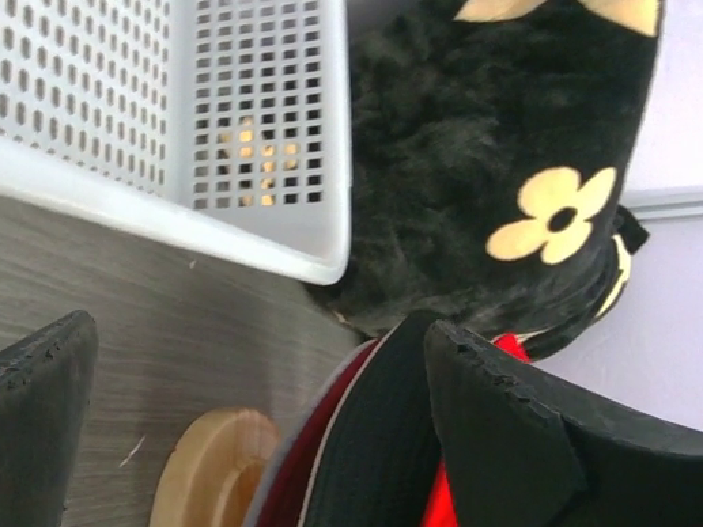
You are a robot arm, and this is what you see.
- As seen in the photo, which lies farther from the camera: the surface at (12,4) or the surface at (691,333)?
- I think the surface at (691,333).
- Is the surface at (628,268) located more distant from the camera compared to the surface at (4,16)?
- yes
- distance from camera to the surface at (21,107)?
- Around 0.245 m.
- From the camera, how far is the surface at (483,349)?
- Maybe 0.120 m.
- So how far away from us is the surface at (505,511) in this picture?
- I'd say 0.105 m.
